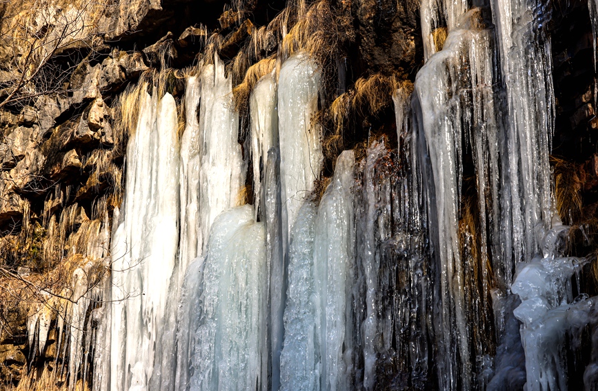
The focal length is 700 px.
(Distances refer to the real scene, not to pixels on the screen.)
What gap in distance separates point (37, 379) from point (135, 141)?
12.2ft

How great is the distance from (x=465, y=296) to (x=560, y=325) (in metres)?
0.99

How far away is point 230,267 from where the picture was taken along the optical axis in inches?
288

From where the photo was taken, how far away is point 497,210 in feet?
17.0

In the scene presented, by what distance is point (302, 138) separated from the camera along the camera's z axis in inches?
291

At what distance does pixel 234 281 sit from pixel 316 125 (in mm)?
1848

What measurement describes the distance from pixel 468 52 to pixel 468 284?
1894 millimetres

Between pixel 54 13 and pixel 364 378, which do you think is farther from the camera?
pixel 54 13

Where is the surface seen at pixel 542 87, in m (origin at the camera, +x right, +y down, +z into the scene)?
(1.78, -0.79, 5.14)

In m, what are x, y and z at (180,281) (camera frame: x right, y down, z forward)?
(-1.44, 1.04, 8.52)

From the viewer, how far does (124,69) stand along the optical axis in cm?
1094

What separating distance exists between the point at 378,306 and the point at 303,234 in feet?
3.93

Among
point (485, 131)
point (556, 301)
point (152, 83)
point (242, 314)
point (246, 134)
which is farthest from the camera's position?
point (152, 83)

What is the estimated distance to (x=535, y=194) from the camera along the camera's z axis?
16.2 ft

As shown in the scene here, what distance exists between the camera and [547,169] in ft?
16.2

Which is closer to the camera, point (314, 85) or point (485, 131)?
point (485, 131)

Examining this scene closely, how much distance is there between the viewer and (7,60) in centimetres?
1159

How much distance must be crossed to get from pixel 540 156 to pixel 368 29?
2.57 metres

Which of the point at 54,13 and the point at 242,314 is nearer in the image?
the point at 242,314

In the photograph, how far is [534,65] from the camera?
17.1ft

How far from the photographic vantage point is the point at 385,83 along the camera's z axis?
672cm

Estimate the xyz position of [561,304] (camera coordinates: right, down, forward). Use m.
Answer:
(1.67, 0.70, 4.48)

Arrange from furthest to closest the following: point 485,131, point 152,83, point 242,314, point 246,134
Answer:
point 152,83 > point 246,134 > point 242,314 > point 485,131
